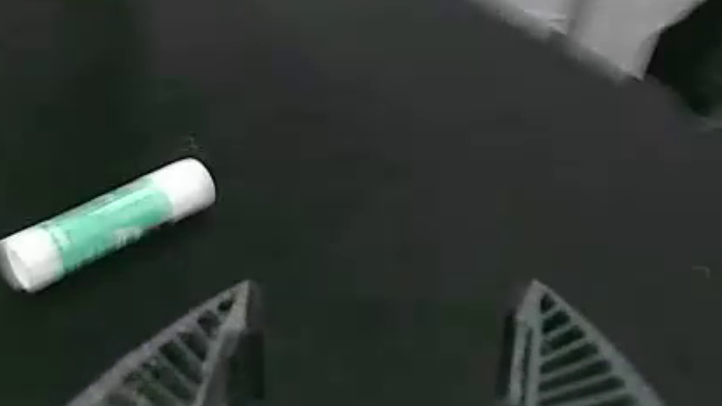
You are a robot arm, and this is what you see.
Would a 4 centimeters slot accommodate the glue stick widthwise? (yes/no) yes
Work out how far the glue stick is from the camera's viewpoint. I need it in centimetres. about 29.4 centimeters
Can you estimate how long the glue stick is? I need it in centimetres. about 8.6 centimeters
